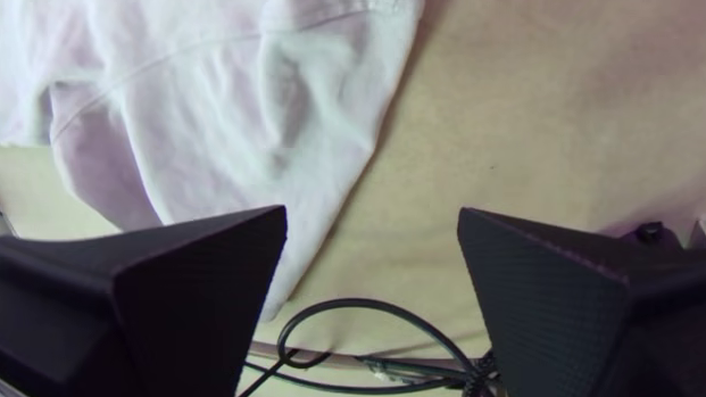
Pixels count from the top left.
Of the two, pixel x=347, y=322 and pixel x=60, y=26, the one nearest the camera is pixel x=60, y=26.
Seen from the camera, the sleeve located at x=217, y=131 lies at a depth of 16.9 cm.
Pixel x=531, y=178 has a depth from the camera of 14.8 cm.
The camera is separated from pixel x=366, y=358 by 26.3 cm.
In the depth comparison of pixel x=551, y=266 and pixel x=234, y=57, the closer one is pixel x=551, y=266.
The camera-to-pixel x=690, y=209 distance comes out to 13.7 cm.
